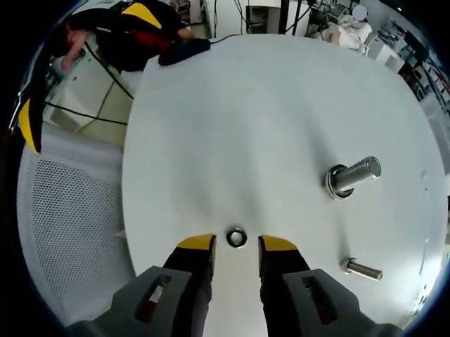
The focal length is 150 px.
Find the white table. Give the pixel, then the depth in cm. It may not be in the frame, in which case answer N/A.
(245, 126), 16.6 centimeters
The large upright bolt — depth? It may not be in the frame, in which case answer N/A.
The distance between the camera and the large upright bolt comes out to 9.5 centimeters.
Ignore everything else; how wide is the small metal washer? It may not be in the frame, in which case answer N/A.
From the image, the width of the small metal washer is estimated at 1.9 centimeters.
